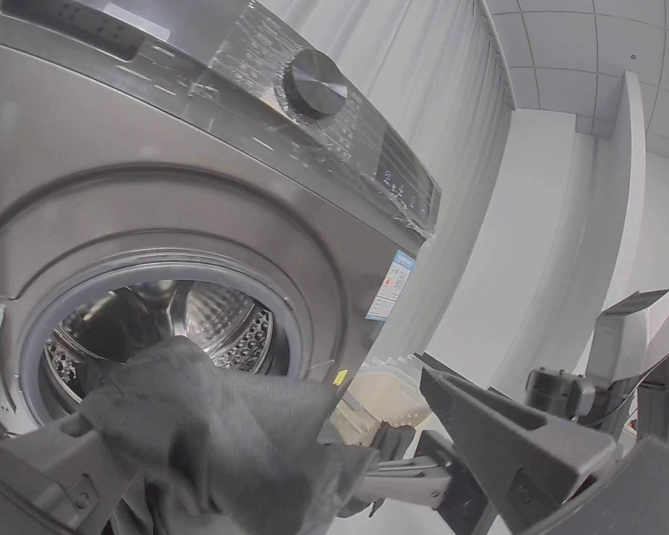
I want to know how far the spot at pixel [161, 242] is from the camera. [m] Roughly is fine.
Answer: 0.17
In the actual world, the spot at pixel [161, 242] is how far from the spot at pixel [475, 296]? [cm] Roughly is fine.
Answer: 263
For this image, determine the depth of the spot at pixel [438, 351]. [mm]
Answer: 2403
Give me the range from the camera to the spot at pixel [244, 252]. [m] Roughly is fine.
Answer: 0.22
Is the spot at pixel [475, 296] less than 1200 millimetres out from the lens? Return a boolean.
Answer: false
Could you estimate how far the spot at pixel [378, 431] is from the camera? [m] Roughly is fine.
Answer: 0.55
